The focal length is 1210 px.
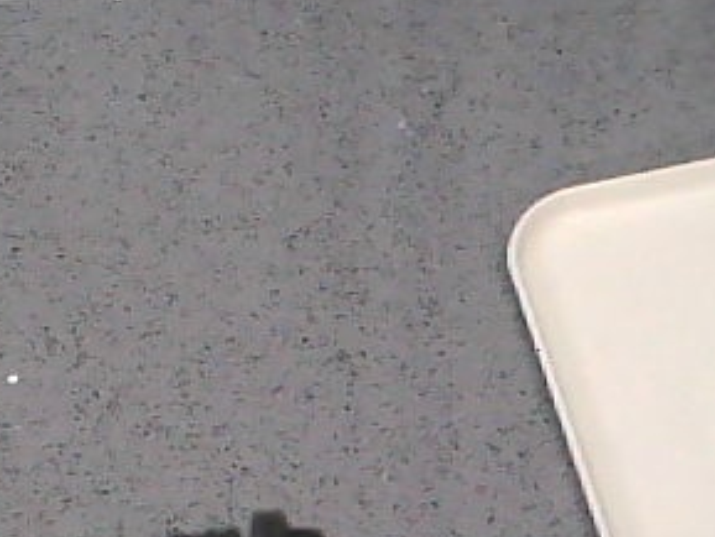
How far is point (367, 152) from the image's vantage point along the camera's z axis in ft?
1.797

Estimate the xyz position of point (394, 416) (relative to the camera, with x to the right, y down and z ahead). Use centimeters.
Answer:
(1.4, 5.8, 47.1)

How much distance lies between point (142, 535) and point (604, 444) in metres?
0.176

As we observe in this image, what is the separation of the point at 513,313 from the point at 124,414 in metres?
0.161

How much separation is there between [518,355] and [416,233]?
0.235 ft

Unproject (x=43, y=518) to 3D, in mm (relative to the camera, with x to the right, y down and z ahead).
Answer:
(-120, 96, 453)

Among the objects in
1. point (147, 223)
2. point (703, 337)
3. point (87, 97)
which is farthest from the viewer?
point (87, 97)

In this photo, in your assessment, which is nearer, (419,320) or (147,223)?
(419,320)

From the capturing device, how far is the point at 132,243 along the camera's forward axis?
52.7 centimetres

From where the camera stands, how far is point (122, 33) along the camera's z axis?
23.60 inches

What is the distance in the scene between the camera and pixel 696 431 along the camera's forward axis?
0.459 metres

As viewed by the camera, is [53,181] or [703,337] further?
[53,181]

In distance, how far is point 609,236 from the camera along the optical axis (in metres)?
0.510

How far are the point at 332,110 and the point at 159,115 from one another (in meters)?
0.082

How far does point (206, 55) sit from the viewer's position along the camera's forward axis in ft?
1.930

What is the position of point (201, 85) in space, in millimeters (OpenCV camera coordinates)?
(-74, -87, 577)

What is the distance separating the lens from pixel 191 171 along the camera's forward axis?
54.7 cm

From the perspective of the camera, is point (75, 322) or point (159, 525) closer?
point (159, 525)

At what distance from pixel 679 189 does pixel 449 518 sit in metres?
0.173

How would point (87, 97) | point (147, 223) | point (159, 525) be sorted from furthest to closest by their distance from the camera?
point (87, 97) → point (147, 223) → point (159, 525)

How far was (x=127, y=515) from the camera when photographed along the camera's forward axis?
0.452 meters

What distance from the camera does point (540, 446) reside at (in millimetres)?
461

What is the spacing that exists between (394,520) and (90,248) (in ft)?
0.604
